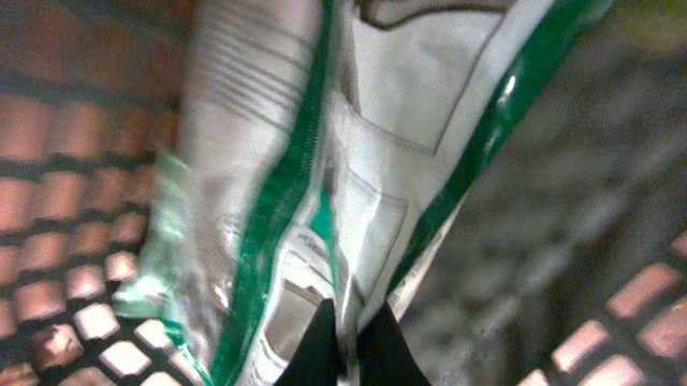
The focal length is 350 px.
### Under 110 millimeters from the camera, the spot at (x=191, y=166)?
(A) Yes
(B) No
B

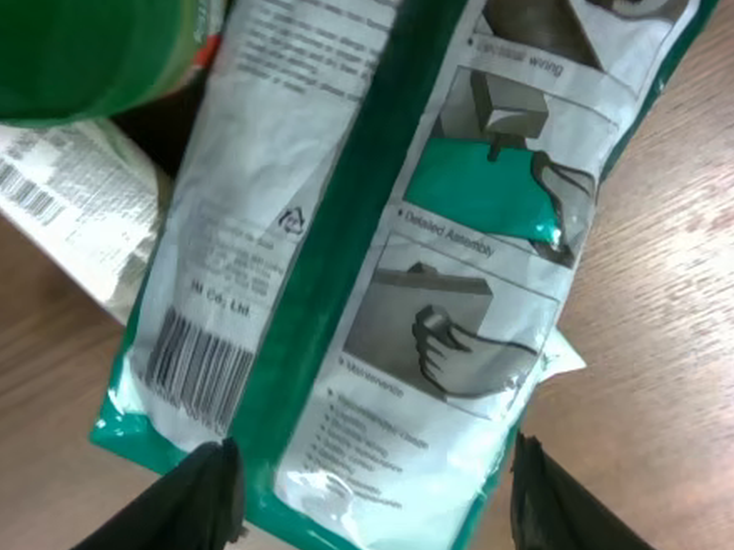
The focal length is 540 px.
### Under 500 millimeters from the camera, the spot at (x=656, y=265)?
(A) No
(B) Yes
B

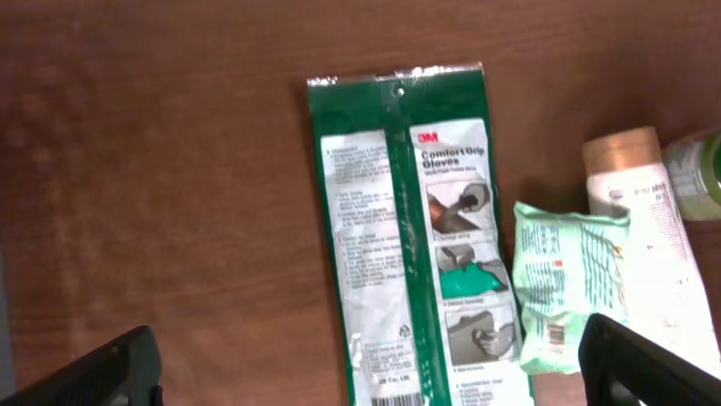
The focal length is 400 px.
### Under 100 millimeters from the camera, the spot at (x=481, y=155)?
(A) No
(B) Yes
A

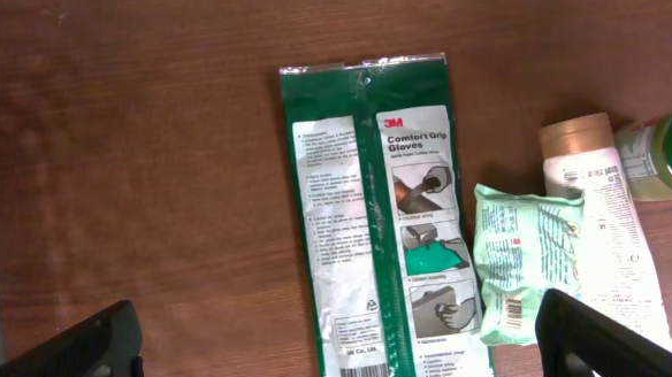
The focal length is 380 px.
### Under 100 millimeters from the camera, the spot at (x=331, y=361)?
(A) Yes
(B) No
B

